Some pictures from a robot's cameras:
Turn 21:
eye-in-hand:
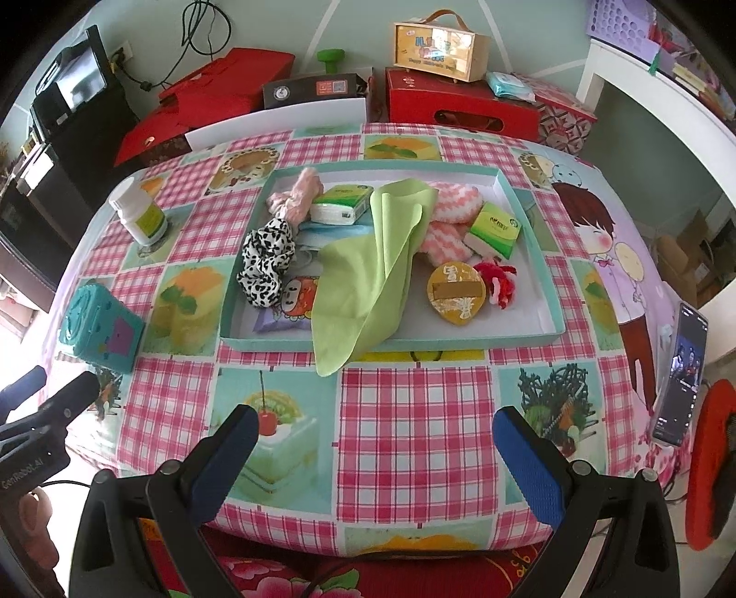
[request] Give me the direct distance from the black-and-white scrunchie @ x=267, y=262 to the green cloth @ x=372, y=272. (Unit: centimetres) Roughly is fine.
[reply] 9
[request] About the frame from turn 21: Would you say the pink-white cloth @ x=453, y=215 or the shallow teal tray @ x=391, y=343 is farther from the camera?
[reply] pink-white cloth
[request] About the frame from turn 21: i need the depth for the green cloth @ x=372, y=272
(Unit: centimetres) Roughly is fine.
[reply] 23
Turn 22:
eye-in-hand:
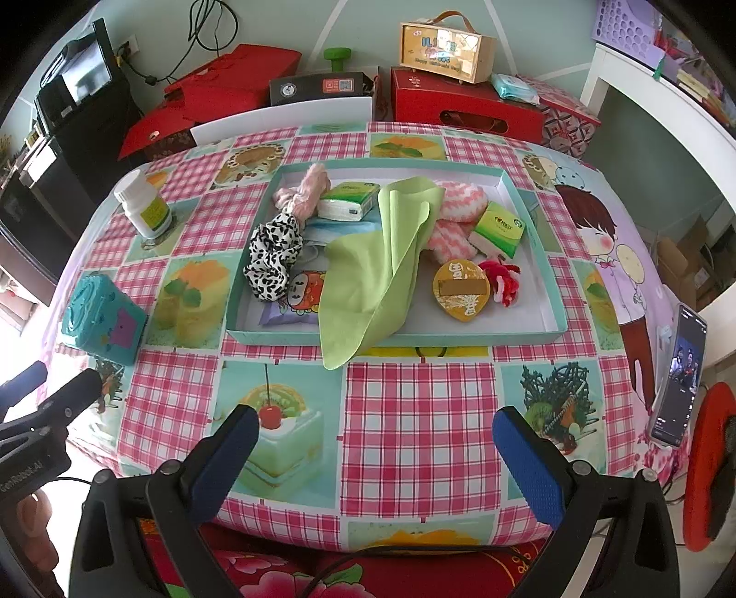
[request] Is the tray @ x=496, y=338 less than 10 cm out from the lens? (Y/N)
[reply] N
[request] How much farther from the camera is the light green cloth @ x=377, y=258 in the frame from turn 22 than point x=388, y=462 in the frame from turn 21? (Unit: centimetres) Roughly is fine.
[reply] 4
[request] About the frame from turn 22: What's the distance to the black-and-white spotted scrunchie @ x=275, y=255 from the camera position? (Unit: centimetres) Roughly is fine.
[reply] 21
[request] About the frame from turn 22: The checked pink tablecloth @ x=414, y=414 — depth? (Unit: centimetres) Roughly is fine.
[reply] 21
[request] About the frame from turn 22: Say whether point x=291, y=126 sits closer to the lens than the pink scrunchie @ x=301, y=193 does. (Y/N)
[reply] N
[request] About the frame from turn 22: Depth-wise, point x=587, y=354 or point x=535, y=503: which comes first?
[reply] point x=535, y=503
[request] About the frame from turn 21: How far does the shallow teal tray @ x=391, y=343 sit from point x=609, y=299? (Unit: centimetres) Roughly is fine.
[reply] 26
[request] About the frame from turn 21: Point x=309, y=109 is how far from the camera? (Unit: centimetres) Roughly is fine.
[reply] 41
